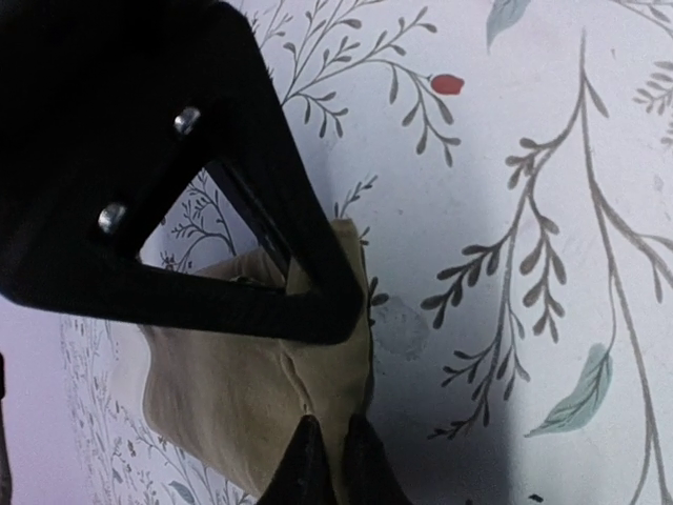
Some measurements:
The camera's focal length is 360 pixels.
Q: I want the depth gap: how far behind pixel 491,97 is pixel 169,420?
1. 8.1 centimetres 2. 4.3 centimetres 3. 2.3 centimetres 4. 1.2 centimetres
A: 1
Q: I want the depth gap: how far behind pixel 280,188 is pixel 299,126?
1. 5.5 centimetres 2. 8.3 centimetres 3. 12.5 centimetres 4. 3.6 centimetres
A: 1
Q: I want the depth gap: how far behind pixel 58,239 is pixel 58,392?
1. 7.8 centimetres 2. 3.6 centimetres 3. 37.3 centimetres 4. 17.1 centimetres
A: 3
Q: What's the range from the camera to pixel 578,35?
1. 2.6 centimetres 2. 4.2 centimetres 3. 6.8 centimetres 4. 1.6 centimetres
A: 3
